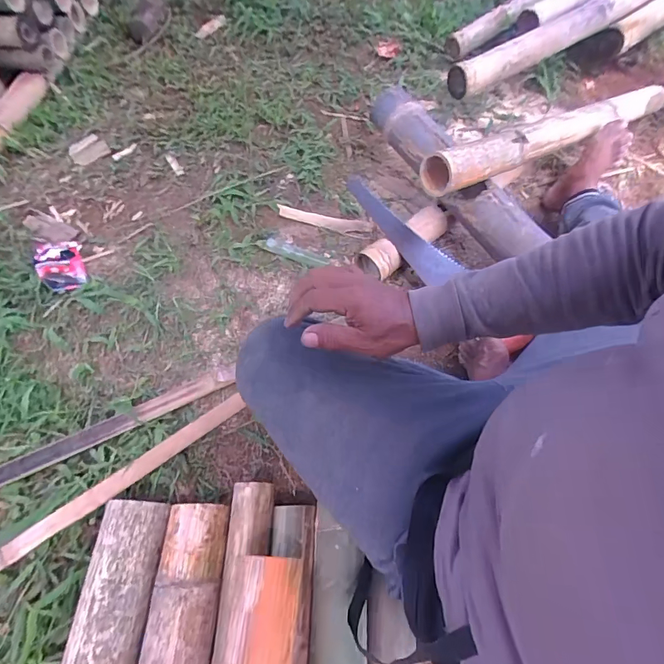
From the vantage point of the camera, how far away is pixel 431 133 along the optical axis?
86.4 cm

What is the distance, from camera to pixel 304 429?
436 mm

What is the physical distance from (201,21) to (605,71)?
128.5cm

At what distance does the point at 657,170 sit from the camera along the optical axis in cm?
106.0

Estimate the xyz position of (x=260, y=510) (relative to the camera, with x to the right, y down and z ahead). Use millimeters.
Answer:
(-97, 242, 560)

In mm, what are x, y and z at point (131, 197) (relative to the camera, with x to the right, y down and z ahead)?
(-456, -308, 939)

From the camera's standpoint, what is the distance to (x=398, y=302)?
0.398 m

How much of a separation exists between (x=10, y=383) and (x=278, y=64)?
42.78 inches

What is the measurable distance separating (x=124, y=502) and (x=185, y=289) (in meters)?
0.405

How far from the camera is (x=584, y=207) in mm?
807

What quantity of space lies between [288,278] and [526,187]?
66.8 cm

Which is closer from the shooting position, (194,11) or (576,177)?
(576,177)

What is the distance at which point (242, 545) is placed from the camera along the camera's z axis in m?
0.540

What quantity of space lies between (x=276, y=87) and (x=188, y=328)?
0.801 m

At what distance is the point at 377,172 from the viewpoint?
3.375 feet

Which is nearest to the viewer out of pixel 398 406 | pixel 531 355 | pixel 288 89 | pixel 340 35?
pixel 398 406

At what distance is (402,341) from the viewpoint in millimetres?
396

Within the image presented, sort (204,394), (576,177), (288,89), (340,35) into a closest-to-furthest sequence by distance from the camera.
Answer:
(204,394) → (576,177) → (288,89) → (340,35)

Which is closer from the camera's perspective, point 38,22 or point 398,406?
point 398,406

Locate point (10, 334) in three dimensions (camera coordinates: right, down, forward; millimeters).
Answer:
(-584, 4, 760)

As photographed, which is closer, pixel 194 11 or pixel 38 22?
pixel 38 22

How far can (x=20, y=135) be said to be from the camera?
39.11 inches

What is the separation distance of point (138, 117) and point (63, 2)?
37.7cm
